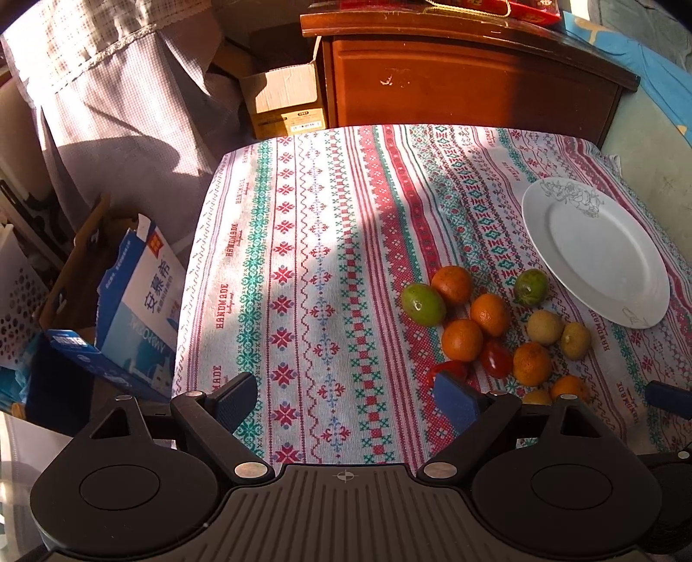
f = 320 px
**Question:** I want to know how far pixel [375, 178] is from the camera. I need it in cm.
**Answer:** 32.4

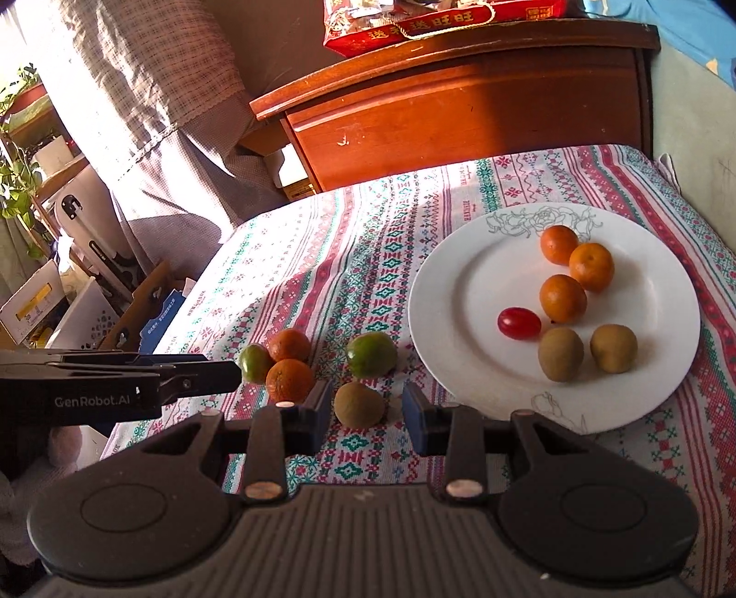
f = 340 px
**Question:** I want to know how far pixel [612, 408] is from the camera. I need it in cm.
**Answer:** 13.1

